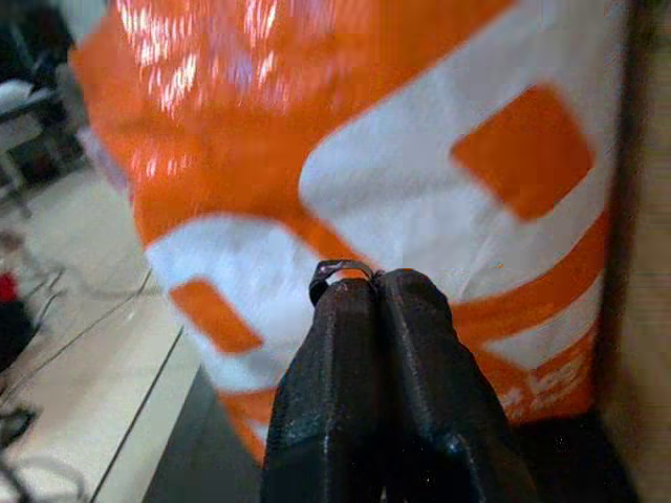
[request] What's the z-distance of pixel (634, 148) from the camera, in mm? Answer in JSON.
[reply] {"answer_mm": 209}
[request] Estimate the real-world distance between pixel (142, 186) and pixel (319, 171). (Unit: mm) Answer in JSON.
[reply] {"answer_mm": 110}
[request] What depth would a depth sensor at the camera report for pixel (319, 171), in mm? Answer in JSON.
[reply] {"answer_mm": 202}
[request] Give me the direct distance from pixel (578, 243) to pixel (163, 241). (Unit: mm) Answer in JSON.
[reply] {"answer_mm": 232}
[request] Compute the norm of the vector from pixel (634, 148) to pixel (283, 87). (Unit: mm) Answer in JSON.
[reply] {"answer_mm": 174}
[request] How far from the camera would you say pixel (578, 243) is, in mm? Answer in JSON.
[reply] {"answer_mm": 219}
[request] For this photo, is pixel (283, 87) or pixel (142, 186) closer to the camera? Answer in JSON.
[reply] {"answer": "pixel (283, 87)"}
